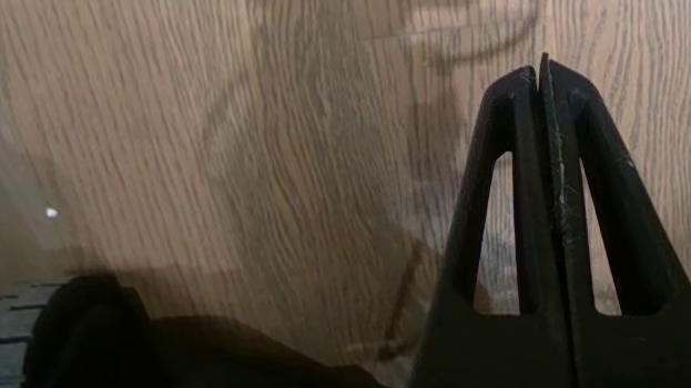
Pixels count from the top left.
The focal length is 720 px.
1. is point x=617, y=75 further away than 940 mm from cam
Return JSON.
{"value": false}
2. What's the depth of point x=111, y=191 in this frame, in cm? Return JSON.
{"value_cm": 55.7}
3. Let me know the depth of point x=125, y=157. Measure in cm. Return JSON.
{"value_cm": 54.1}
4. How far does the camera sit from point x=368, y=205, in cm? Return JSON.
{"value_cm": 53.2}
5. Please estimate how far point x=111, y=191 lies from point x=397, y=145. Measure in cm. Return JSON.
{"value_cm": 21.1}
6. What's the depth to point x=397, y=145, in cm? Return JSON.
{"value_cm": 50.4}
